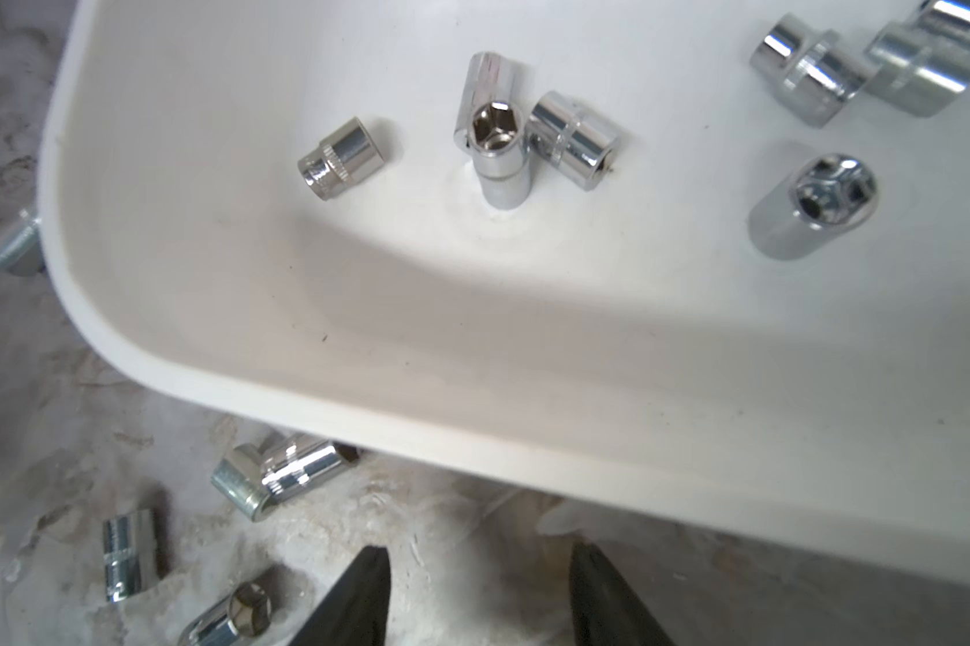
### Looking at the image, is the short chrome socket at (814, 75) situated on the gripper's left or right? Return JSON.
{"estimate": "right"}

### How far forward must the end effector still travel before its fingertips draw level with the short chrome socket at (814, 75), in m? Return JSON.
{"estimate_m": 0.067}

